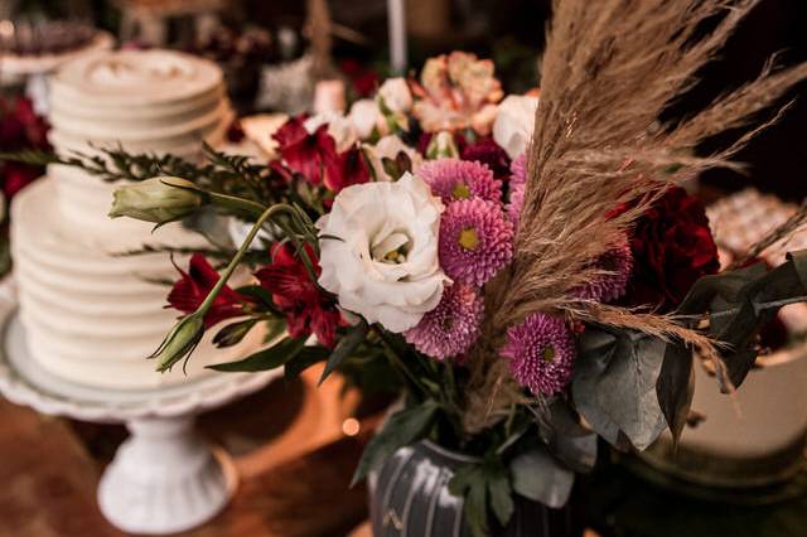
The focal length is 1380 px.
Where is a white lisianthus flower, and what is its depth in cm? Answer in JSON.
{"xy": [383, 251], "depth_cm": 71.4}
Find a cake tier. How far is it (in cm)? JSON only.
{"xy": [97, 300], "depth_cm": 105.4}
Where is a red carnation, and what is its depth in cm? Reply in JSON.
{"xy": [670, 251], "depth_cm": 72.5}
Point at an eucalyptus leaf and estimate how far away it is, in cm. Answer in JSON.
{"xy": [619, 385], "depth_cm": 72.5}
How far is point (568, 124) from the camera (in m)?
0.662
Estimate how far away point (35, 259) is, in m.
1.067
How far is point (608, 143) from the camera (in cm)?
66.6
